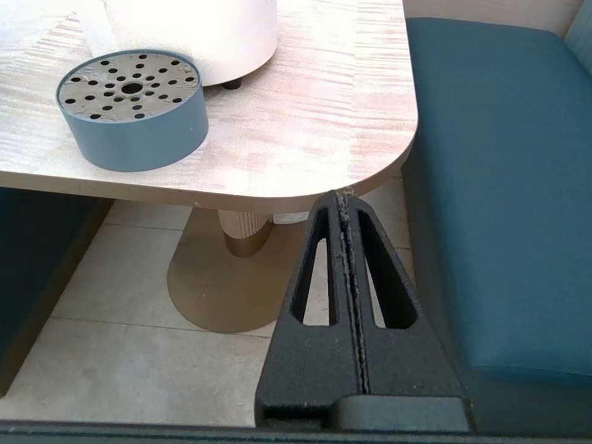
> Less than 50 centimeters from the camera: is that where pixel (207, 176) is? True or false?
true
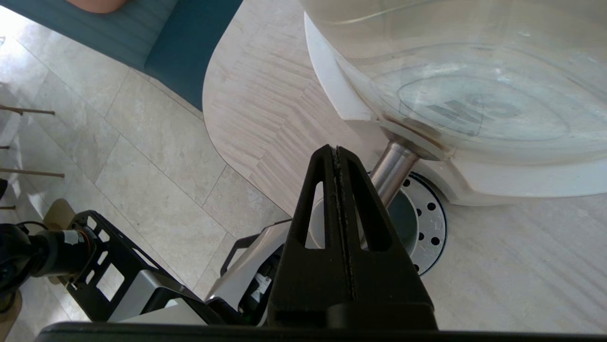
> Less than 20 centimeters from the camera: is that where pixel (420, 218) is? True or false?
false
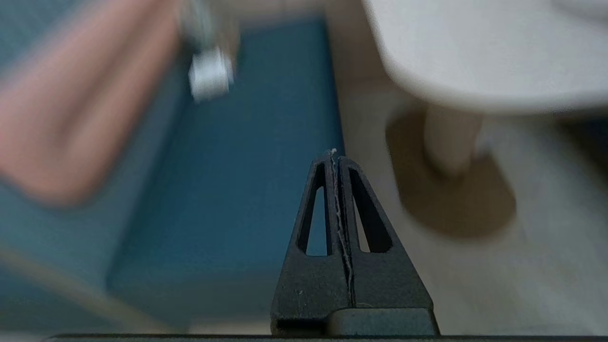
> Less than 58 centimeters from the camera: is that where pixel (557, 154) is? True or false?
false
